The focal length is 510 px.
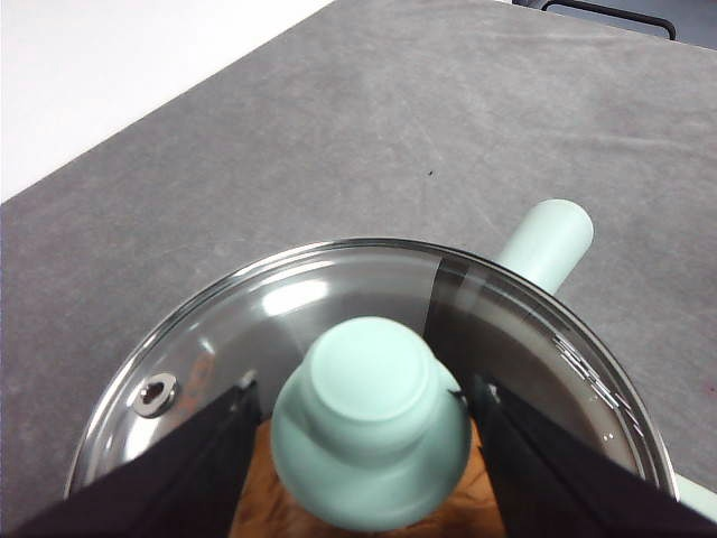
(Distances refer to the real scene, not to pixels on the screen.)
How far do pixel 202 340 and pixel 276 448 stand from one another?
70 millimetres

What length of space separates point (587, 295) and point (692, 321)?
0.067m

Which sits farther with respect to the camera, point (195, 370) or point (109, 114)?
point (109, 114)

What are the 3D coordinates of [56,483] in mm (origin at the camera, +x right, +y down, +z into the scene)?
(-168, 116, 276)

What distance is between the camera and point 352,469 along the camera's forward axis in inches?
4.37

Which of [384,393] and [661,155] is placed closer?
[384,393]

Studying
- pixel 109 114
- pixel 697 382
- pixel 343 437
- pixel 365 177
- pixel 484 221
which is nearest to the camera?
pixel 343 437

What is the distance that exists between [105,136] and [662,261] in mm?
491

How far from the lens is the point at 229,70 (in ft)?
1.861

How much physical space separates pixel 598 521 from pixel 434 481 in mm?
50

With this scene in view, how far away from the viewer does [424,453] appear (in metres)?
0.113

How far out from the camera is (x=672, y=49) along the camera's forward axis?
585mm

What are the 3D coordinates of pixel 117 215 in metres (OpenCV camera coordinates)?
(-0.202, -0.044, 0.415)

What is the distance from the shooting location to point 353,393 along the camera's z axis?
106 millimetres

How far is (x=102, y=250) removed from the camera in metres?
0.389

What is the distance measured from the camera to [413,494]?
11.1cm

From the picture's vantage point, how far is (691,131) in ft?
1.575
